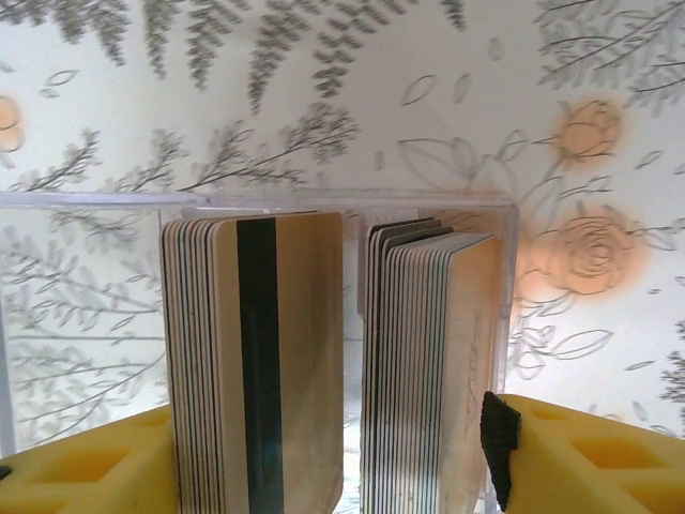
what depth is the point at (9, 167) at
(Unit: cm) 13.0 centimeters.
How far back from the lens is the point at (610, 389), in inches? 5.7 inches.
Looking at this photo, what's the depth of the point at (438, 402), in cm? 7.9 centimeters.
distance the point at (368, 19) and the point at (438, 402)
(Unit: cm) 11.0 centimeters.
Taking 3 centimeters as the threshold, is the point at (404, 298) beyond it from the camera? Yes.
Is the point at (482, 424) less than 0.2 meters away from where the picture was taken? Yes.
